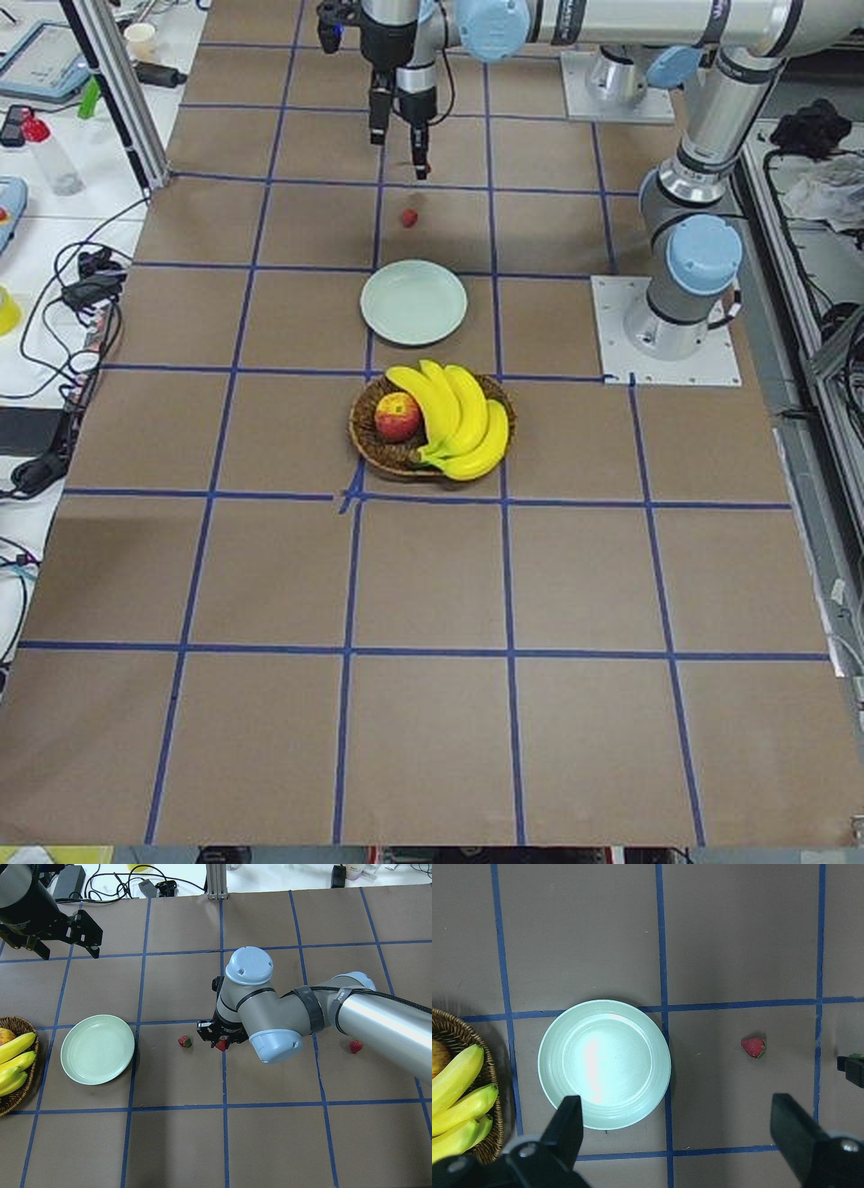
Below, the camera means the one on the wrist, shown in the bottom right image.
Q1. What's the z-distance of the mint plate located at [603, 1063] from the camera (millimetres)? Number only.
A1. 487

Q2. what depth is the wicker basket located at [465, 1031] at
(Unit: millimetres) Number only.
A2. 455

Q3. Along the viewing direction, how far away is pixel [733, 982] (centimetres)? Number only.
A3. 48.2

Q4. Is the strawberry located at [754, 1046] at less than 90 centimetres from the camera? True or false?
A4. True.

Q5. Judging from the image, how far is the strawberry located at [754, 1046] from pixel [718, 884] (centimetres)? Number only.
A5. 24.5

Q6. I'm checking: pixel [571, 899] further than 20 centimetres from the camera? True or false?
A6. True.

